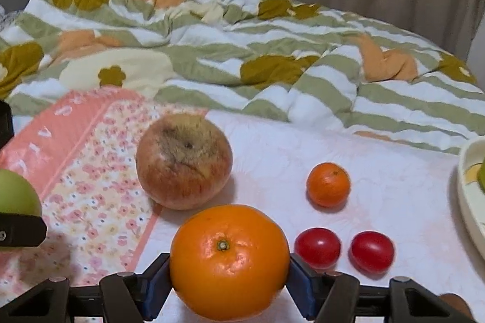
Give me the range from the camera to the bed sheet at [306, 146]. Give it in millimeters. Approximately 292 millimeters
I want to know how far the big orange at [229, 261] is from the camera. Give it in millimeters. Approximately 115 millimeters
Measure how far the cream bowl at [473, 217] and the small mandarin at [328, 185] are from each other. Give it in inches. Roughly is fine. Approximately 5 inches
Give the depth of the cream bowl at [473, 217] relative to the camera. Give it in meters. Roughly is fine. Approximately 0.20 meters
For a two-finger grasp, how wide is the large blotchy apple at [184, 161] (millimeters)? Approximately 70 millimeters
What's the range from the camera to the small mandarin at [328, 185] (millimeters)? Approximately 232 millimeters
